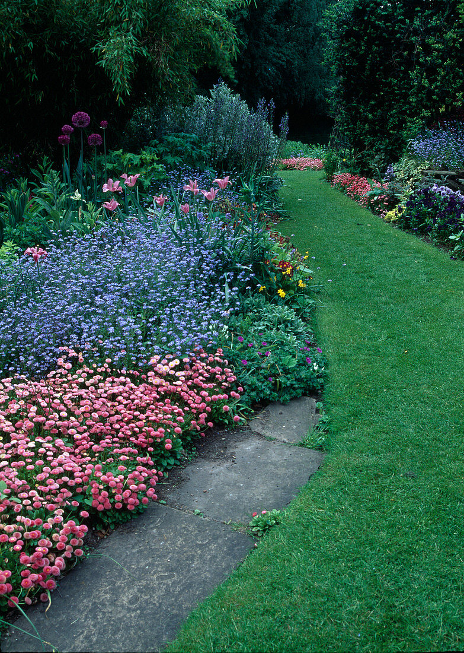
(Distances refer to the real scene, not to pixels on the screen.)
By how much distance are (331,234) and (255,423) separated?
456 cm

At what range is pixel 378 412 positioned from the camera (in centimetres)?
295

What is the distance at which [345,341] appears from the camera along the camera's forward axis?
3.89 m

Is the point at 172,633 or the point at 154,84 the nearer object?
the point at 172,633

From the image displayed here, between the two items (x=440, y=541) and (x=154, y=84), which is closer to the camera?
(x=440, y=541)

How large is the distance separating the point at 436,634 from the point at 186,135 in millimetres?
6984

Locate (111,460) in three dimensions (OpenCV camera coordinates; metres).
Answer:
(-0.56, 0.62, 2.31)

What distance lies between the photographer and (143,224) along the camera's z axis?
4.67 m

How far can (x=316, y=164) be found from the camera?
53.0 ft

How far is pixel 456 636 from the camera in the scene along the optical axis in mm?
1601

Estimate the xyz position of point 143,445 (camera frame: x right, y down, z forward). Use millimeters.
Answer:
(-431, 576, 2406)

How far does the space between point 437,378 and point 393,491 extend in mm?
1275

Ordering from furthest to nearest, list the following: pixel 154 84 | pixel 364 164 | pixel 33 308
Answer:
pixel 364 164 → pixel 154 84 → pixel 33 308

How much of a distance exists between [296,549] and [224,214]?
408 centimetres

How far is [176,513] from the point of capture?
220 centimetres

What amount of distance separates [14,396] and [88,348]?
501mm

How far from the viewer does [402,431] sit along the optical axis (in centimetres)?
275

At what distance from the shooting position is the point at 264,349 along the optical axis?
3420 mm

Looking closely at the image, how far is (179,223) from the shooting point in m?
4.61

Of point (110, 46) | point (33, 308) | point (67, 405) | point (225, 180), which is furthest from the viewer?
point (110, 46)

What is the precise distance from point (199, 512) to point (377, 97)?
1003cm

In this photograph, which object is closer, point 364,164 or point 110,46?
point 110,46

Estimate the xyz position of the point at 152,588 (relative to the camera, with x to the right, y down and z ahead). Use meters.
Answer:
(-0.29, 0.95, 1.80)
